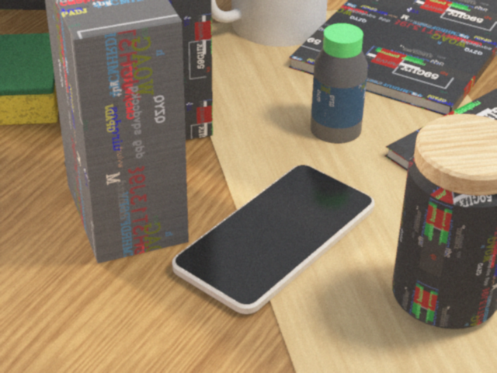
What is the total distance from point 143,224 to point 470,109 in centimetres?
30.9

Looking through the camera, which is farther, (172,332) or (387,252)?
(387,252)

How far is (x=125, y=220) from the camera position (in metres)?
0.707

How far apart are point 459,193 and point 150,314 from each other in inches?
8.71

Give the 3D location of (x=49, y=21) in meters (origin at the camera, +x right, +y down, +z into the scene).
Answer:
(-0.134, -0.111, 0.694)

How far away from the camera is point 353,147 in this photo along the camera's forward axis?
831 mm

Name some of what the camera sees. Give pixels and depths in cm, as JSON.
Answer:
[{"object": "jar", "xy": [450, 224], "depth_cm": 61.5}, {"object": "phone", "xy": [272, 238], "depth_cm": 73.1}]

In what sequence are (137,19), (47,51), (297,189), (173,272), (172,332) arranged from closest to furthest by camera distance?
1. (137,19)
2. (172,332)
3. (173,272)
4. (297,189)
5. (47,51)

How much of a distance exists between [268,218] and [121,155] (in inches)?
5.14

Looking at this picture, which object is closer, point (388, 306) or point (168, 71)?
point (168, 71)

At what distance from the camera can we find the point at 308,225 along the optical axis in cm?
74.2

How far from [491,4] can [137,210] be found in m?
0.469

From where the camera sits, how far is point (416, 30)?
957 millimetres

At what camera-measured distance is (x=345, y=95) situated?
2.643ft

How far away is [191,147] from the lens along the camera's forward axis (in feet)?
2.729

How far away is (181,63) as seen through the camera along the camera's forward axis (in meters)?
0.647

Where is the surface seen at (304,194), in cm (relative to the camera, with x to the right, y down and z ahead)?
(4.2, 0.6, 77.0)

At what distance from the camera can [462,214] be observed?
608 mm
